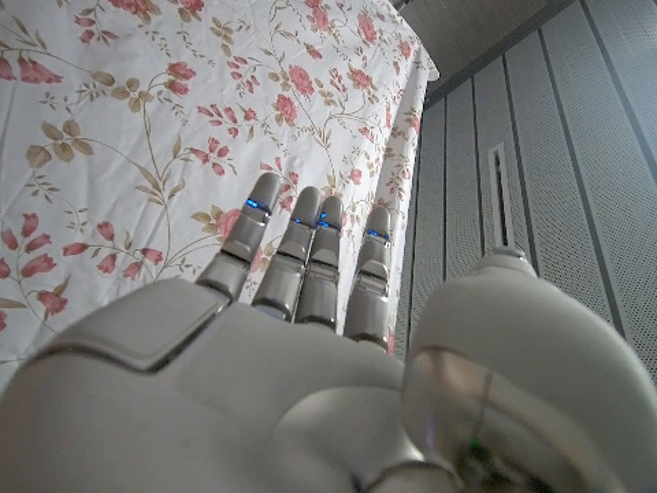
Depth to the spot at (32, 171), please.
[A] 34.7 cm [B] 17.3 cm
A
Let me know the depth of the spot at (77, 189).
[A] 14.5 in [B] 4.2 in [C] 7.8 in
A
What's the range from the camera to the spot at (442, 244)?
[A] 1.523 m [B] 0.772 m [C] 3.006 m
A
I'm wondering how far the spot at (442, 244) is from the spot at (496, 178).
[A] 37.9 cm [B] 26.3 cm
A
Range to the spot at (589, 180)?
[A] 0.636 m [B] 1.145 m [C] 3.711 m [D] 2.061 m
B
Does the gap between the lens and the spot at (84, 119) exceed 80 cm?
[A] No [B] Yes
A
